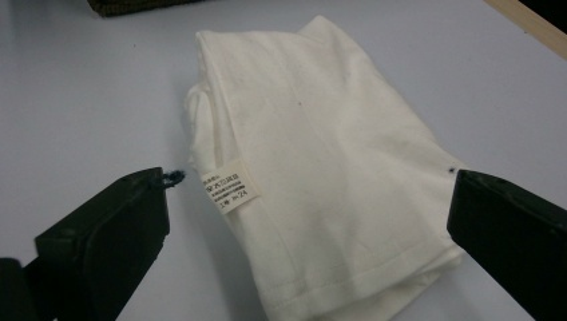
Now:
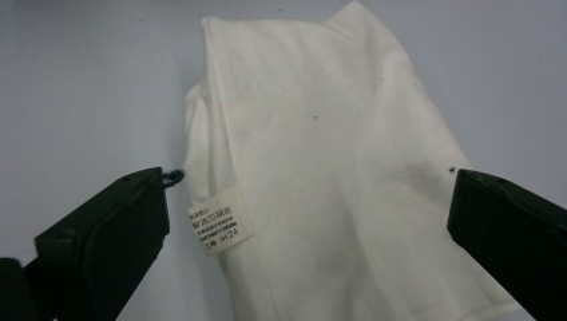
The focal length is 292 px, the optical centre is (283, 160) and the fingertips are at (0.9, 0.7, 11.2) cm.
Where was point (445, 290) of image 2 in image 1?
[427, 230]
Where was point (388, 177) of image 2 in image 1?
[366, 146]
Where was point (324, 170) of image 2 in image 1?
[312, 142]
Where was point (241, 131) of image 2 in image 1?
[240, 113]
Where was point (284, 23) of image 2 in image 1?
[265, 33]
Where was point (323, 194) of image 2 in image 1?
[314, 160]
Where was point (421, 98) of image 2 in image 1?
[383, 84]
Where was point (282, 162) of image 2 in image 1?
[277, 136]
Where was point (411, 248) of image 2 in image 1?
[394, 199]
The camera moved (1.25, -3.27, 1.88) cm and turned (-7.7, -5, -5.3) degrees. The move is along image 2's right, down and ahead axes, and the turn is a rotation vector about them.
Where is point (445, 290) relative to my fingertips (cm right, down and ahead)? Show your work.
In image 1: (427, 230)
Lens distortion: small
Corrected for the turn = (427, 230) rotated by (7.7, 5, 5.3) degrees = (450, 206)
Parallax in y = 206 - 290 = -84 px
Pixels from centre = 206 - 160 = 46 px
Depth = (focal length · move down - pixels from centre · move ahead) / parallax = (292 · (-3.27) - 46 · 1.88) / (-84) = (-954.84 - 86.48) / (-84) = -1041.32 / (-84) = 12.4 cm
Right of the camera = (x - centre x) · depth / focal length = (445 - 283) · 12.4 / 292 = 6.9 cm
Down from the camera = (y - centre y) · depth / focal length = (290 - 160) · 12.4 / 292 = 5.5 cm
Offset = (right, down, depth) - fingertips = (6.9, 5.5, 12.4) - (0.9, 0.7, 11.2) = (6.0, 4.8, 1.2) cm
Between the fingers? no
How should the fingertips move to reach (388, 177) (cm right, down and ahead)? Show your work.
In image 1: (366, 146)
Lens distortion: small
Corrected for the turn = (366, 146) rotated by (7.7, 5, 5.3) degrees = (399, 115)
Parallax in y = 115 - 177 = -62 px
Pixels from centre = 115 - 160 = -45 px
Depth = (focal length · move down - pixels from centre · move ahead) / parallax = (292 · (-3.27) - (-45) · 1.88) / (-62) = (-954.84 - (-84.6)) / (-62) = -870.24 / (-62) = 14.0 cm
Right of the camera = (x - centre x) · depth / focal length = (388 - 283) · 14.0 / 292 = 5.0 cm
Down from the camera = (y - centre y) · depth / focal length = (177 - 160) · 14.0 / 292 = 0.8 cm
Offset = (right, down, depth) - fingertips = (5.0, 0.8, 14.0) - (0.9, 0.7, 11.2) = (4.1, 0.1, 2.8) cm
Between the fingers? no
